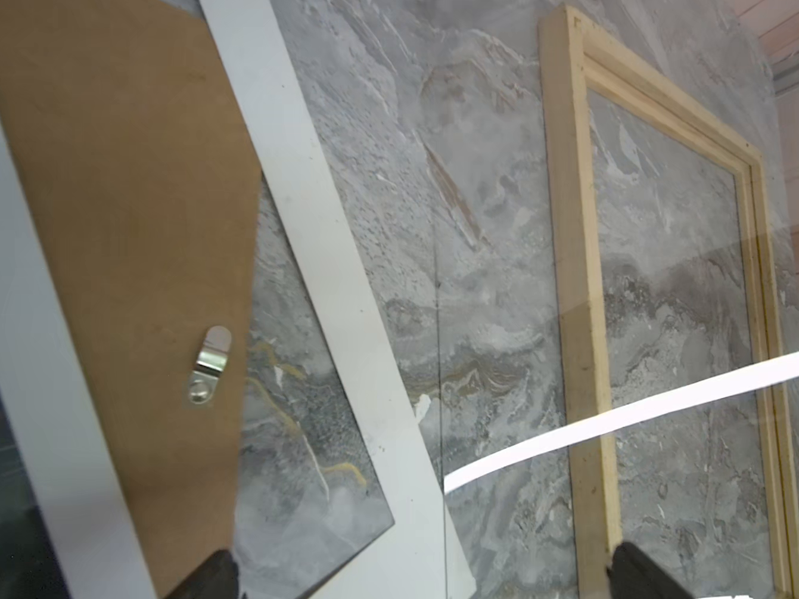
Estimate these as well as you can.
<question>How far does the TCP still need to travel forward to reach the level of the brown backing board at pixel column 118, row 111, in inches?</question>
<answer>2.9</answer>
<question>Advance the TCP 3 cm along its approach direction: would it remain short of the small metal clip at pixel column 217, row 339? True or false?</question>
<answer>true</answer>
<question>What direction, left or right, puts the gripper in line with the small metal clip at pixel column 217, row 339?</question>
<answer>left</answer>
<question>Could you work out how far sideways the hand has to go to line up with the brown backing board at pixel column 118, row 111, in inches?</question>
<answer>3.5 left</answer>
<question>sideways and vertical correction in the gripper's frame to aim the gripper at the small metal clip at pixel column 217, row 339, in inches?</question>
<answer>2.5 left / 1.2 up</answer>
